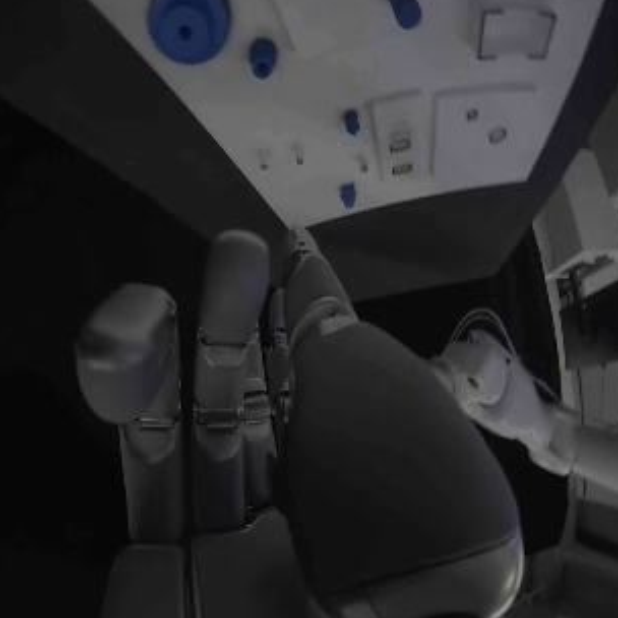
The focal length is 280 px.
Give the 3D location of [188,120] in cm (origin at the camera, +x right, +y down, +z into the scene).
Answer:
(-12.4, -15.4, 24.4)

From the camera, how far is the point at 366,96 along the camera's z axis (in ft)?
0.766

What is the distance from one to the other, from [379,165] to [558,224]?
1.418 metres

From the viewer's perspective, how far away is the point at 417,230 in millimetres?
454

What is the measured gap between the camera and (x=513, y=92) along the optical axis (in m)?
0.196

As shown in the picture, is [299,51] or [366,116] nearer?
[299,51]

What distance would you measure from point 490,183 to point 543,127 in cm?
11.1

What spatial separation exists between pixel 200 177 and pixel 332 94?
17.8cm

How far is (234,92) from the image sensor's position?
22.2 centimetres

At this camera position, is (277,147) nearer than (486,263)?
Yes

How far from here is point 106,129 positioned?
22.6 centimetres

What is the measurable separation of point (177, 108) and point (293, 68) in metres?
0.116

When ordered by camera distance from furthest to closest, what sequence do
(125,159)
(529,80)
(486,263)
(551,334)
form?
(551,334) > (486,263) > (125,159) > (529,80)

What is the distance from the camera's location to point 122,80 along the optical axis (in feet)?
0.620

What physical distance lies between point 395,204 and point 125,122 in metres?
0.357

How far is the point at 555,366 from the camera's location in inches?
40.86

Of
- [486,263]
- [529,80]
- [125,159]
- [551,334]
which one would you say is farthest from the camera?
[551,334]

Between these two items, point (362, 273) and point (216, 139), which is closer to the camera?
point (216, 139)

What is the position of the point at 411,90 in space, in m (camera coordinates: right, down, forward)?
(0.094, -0.170, 0.223)

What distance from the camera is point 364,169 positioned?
1.001ft

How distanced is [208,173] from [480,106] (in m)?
0.308

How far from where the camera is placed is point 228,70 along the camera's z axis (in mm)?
202

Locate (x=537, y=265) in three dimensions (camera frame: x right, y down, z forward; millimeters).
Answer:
(1192, -214, 1131)
